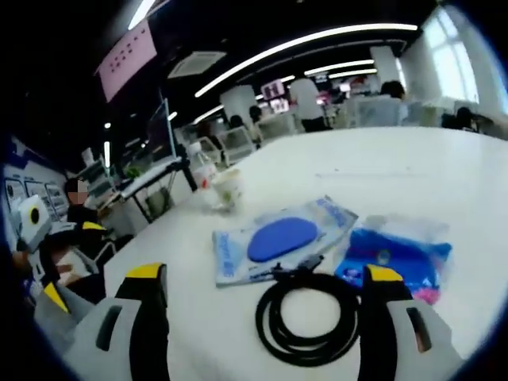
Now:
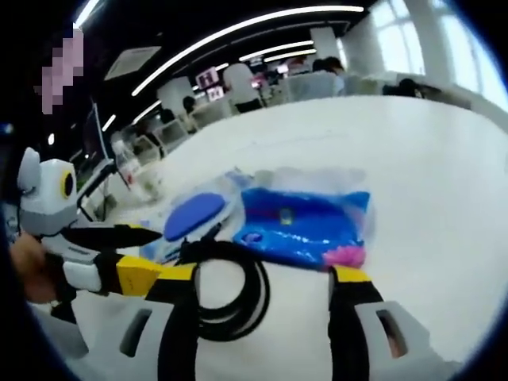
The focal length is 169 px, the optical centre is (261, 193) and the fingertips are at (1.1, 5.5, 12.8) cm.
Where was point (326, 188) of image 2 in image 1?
[419, 236]
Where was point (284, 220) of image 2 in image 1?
[381, 260]
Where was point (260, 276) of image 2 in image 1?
[354, 310]
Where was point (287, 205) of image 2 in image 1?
[387, 248]
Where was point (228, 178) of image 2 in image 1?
[321, 207]
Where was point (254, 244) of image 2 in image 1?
[355, 280]
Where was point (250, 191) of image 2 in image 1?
[362, 232]
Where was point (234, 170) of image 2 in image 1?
[325, 198]
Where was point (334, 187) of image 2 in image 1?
[425, 236]
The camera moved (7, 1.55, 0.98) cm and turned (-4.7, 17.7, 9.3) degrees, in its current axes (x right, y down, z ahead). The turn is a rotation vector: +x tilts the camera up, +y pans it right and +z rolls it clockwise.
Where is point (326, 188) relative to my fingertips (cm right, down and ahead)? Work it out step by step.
Same point in image 1: (419, 236)
Lens distortion: too large to triangulate
Depth ≈ 15.8 cm
Right of the camera ≈ 6.4 cm
Down from the camera ≈ -0.5 cm
Offset = (right, down, depth) − fingertips = (6.4, -0.5, 15.8) − (1.1, 5.5, 12.8) = (5.3, -6.0, 3.0) cm
Between the fingers? no
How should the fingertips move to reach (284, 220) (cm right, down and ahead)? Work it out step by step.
Same point in image 1: (381, 260)
Lens distortion: too large to triangulate
Depth ≈ 17.4 cm
Right of the camera = (x − centre x) × depth ÷ focal length = (284 − 261) × 17.4 ÷ 169 = 2.4 cm
Down from the camera = (y − centre y) × depth ÷ focal length = (220 − 193) × 17.4 ÷ 169 = 2.8 cm
Offset = (right, down, depth) − fingertips = (2.4, 2.8, 17.4) − (1.1, 5.5, 12.8) = (1.3, -2.7, 4.6) cm
Between the fingers? no
